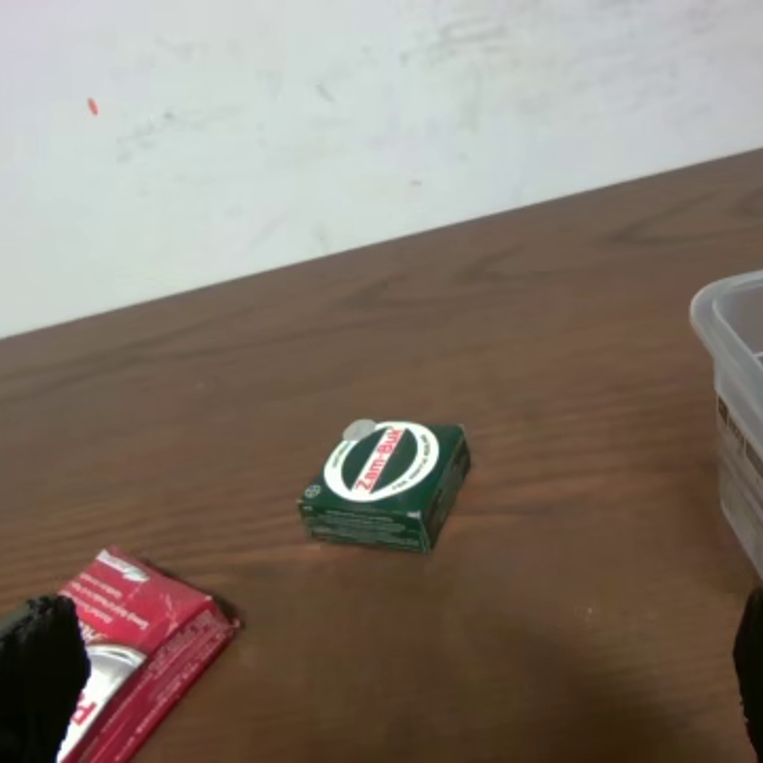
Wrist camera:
My fingers reach the red packet @ x=145, y=639 once I move 9.5 centimetres left, 13.4 centimetres down and 12.4 centimetres forward.
Looking down the gripper's axis, the fingertips are behind the small green box @ x=384, y=486 by 19.1 centimetres.
The lateral move that lines the hand up with the small green box @ x=384, y=486 is 0.3 centimetres left.
